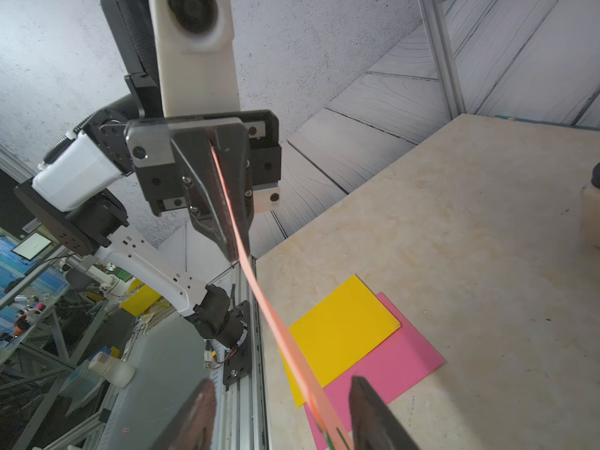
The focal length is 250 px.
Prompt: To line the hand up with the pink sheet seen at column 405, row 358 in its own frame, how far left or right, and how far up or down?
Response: It's 6.6 inches right and 8.3 inches down.

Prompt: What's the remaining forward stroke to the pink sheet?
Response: Something like 7.4 inches.

